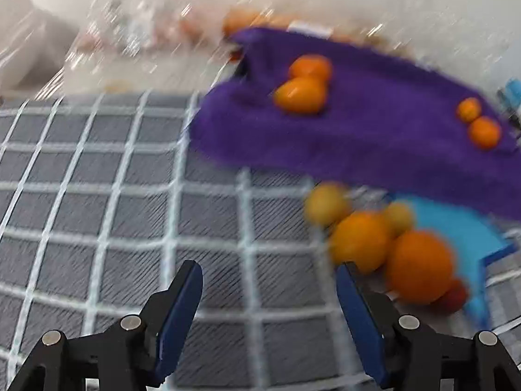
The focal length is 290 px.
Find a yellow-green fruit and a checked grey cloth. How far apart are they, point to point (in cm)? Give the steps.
Yellow-green fruit: at (326, 205), depth ≈ 15.5 cm
Checked grey cloth: at (79, 209), depth ≈ 14.9 cm
Gap across the image ≈ 14.9 cm
Depth gap = 15.5 - 14.9 = 0.6 cm
Straight-line distance = √(gap across the image² + depth gap²) = √(14.9² + 0.6²) = 14.9 cm
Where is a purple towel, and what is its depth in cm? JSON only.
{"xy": [388, 129], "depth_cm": 24.1}
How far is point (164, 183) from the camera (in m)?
0.171
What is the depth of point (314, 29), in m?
0.324
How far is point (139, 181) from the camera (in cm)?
17.0
